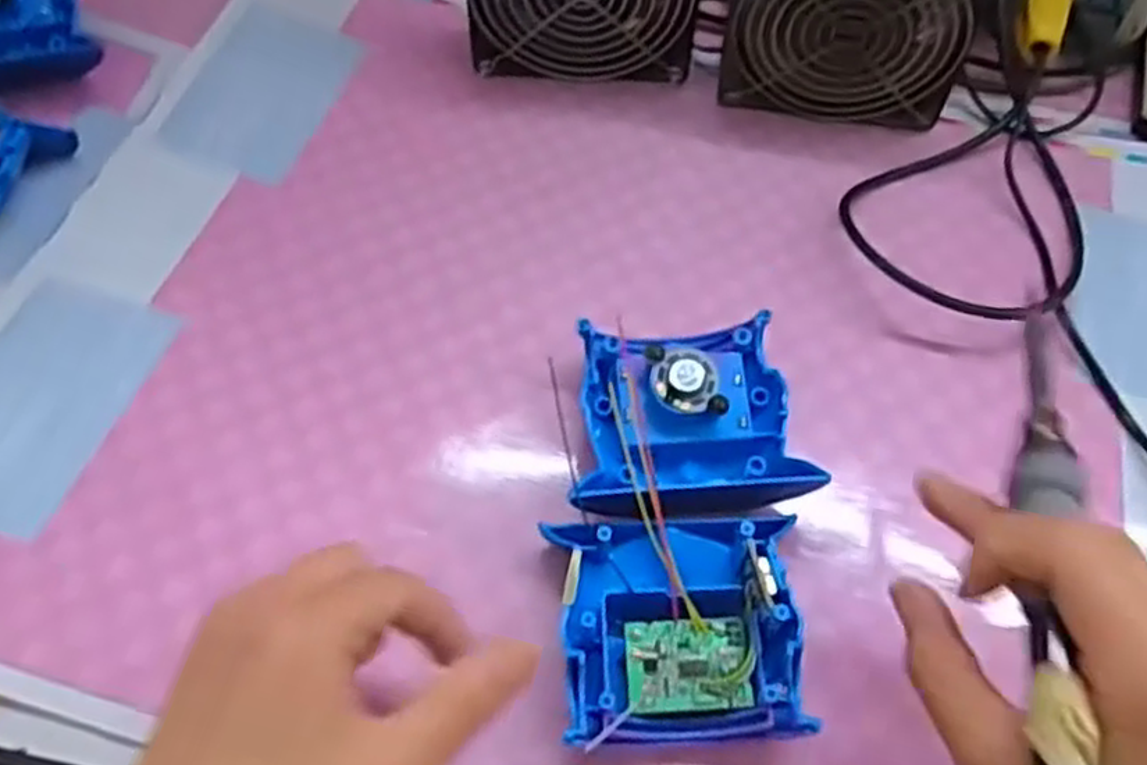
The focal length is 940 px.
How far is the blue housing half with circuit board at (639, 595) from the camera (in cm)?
33.4
